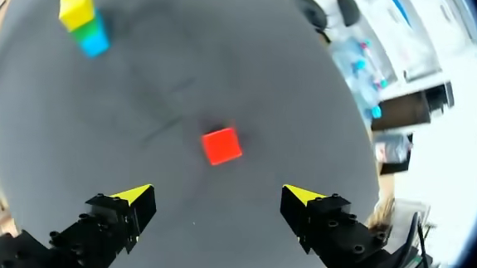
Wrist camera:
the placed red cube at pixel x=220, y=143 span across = 32 mm.
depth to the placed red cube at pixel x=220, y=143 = 163 mm.
